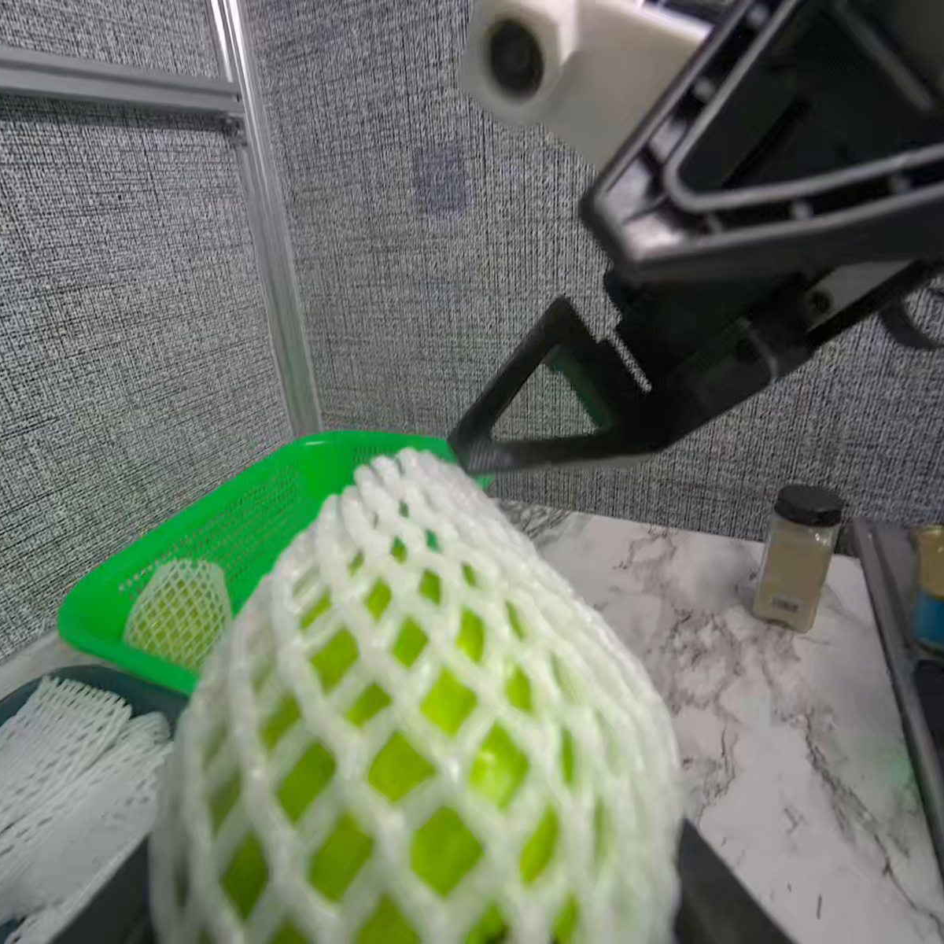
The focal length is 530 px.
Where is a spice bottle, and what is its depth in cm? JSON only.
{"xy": [805, 513], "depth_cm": 39.4}
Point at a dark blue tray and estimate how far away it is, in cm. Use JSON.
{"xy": [150, 699], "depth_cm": 35.2}
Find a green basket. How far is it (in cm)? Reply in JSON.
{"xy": [245, 522], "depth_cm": 55.8}
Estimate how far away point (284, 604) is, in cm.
6.9
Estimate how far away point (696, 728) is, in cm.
36.4
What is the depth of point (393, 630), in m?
0.064
